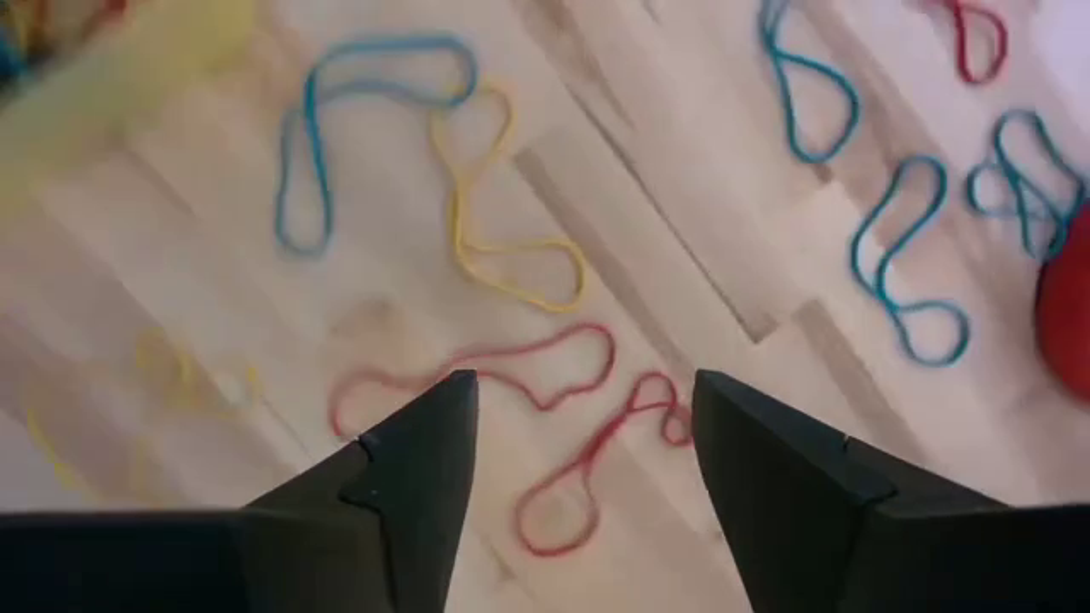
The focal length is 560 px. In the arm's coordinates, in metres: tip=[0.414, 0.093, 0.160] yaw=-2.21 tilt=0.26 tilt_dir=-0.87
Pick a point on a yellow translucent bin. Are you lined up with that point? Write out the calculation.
Yellow translucent bin: at (176, 36)
Spot straight below the gripper: (543, 306)
Offset right in the image: about -0.166 m
Offset up in the image: about 0.125 m
Image right, in the arm's axes = (cos(yaw), sin(yaw)) = (cos(-2.21), sin(-2.21)) = (-0.597, -0.803)
Image up, in the arm's axes = (-sin(yaw), cos(yaw)) = (0.803, -0.597)
Move = offset right * image right + offset up * image up = -0.166 * (-0.597, -0.803) + 0.125 * (0.803, -0.597) = (0.199, 0.059) m
Goal = tip + move = (0.414, 0.093) + (0.199, 0.059) = (0.613, 0.152) m
Length of the move = sqrt(0.199^2 + 0.059^2) = 0.208 m
Lined up (within 0.02 m)? 0.208 >= 0.02, so no
